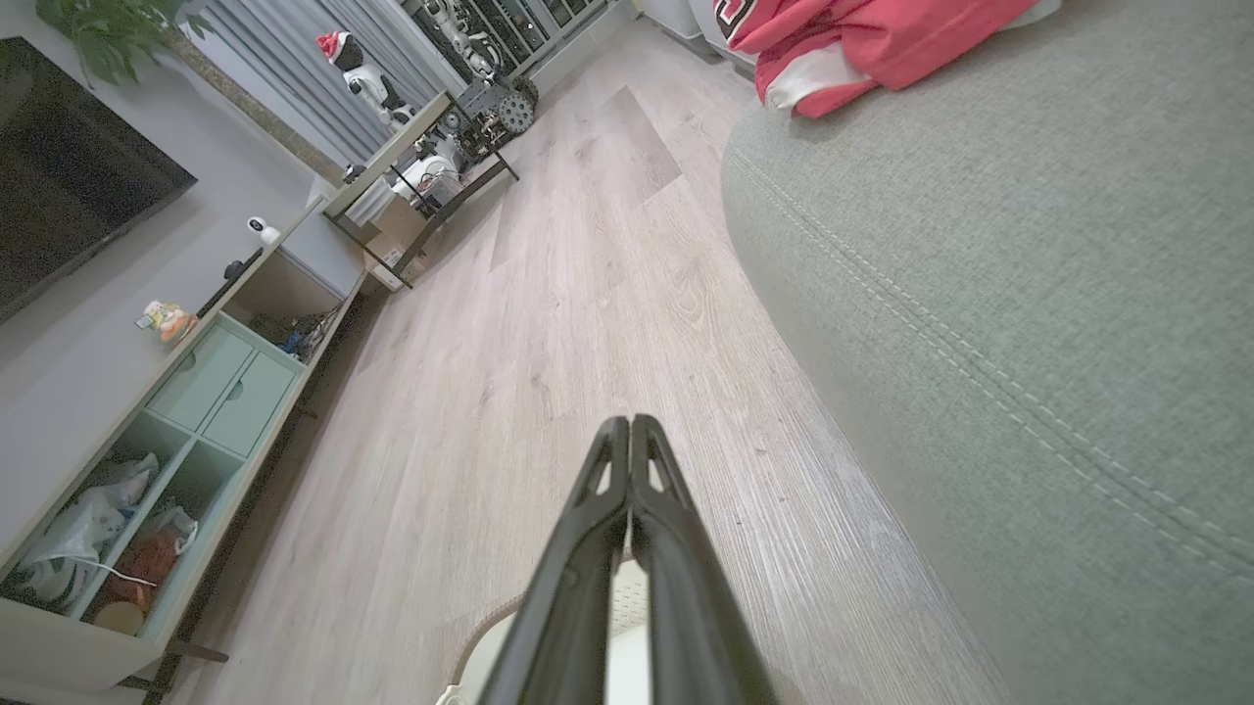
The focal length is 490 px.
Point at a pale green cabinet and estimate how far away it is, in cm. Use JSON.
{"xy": [207, 383], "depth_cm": 147.1}
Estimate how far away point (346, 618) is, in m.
0.99
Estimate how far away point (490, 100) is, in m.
2.98
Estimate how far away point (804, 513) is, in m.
0.56
